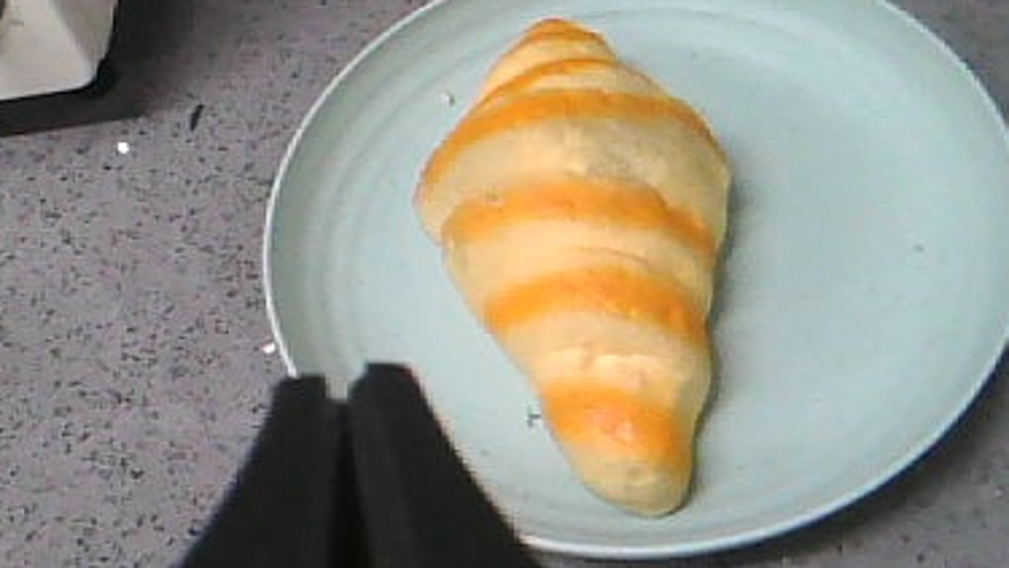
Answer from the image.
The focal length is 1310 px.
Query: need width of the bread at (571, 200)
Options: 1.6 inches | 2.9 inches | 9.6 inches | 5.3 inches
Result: 2.9 inches
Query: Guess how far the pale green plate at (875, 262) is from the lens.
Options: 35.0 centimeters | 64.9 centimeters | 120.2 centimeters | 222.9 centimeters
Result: 35.0 centimeters
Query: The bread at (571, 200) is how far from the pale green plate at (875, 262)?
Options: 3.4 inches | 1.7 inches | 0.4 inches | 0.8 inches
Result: 3.4 inches
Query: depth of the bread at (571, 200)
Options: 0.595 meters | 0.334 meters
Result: 0.334 meters
